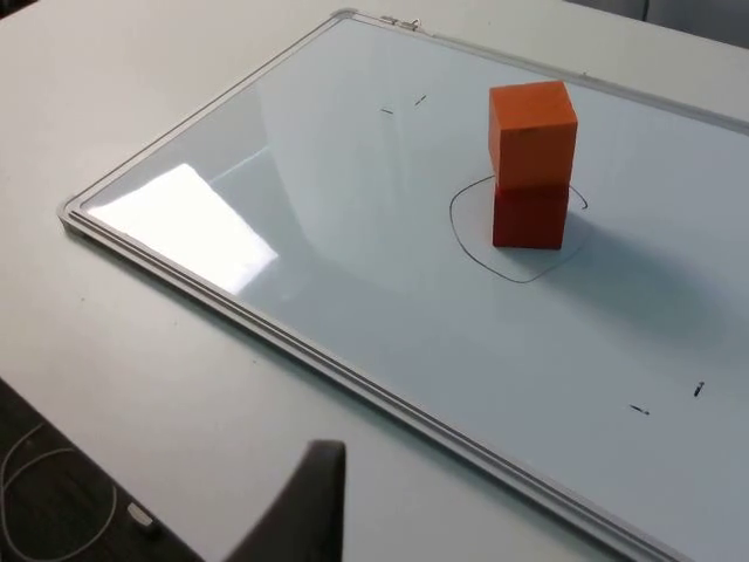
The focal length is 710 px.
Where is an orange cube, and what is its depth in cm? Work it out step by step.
Location: (534, 130)
Edges: (533, 83), (533, 187)
Span in the image = 187 - 83 = 104 px
True span ~ 6.9 cm
Distance from the camera = focal length * true span / span in the image = 710 * 6.9 / 104 = 47.1 cm
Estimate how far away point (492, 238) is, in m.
0.534
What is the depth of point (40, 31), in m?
0.837
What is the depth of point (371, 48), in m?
0.737
